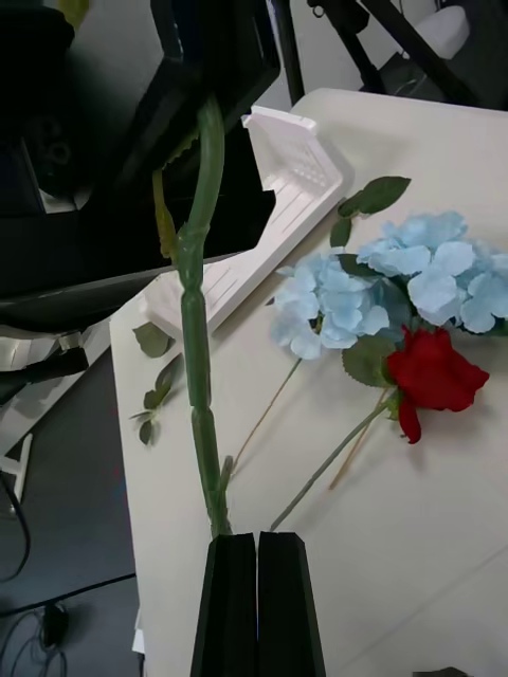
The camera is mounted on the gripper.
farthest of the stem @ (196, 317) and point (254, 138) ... point (254, 138)
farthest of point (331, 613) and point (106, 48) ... point (331, 613)
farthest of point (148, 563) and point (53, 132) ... point (148, 563)
